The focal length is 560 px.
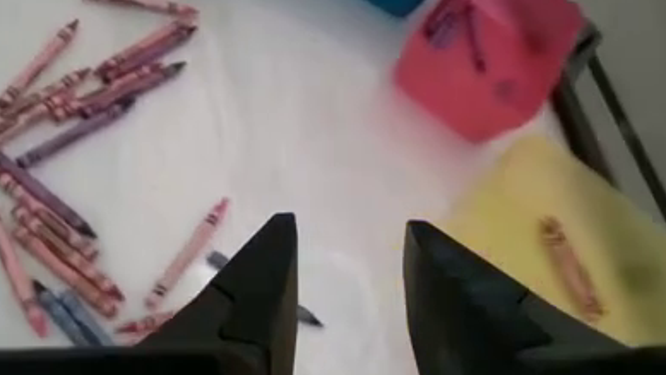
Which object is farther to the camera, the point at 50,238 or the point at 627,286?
the point at 627,286

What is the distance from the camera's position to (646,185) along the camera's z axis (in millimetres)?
1809

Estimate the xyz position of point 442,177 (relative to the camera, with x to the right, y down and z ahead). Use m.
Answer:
(0.095, -0.010, 0.494)

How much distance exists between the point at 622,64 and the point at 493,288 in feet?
7.480

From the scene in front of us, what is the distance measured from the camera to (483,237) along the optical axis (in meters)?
0.467

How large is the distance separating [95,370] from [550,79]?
0.521m

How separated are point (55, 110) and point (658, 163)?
1965mm

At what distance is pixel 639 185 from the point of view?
179.4cm

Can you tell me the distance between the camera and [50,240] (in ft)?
1.110

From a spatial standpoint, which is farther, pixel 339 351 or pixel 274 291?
pixel 339 351

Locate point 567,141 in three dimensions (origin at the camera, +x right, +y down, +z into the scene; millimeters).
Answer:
(238, -48, 577)

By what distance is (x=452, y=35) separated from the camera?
1.878 ft

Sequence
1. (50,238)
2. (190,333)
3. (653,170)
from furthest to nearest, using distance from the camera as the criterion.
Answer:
(653,170) > (50,238) > (190,333)

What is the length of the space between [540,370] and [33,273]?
0.337 meters

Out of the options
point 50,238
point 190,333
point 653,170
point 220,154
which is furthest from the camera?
point 653,170

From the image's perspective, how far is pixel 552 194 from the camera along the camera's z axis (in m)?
0.504

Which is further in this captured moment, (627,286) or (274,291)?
(627,286)

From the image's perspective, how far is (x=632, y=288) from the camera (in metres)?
0.483

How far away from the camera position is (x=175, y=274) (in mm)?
362

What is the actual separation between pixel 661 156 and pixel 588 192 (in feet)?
5.407

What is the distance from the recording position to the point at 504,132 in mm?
498

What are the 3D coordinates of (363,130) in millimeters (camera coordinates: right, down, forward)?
(26, -50, 483)

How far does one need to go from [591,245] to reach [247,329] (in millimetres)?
496
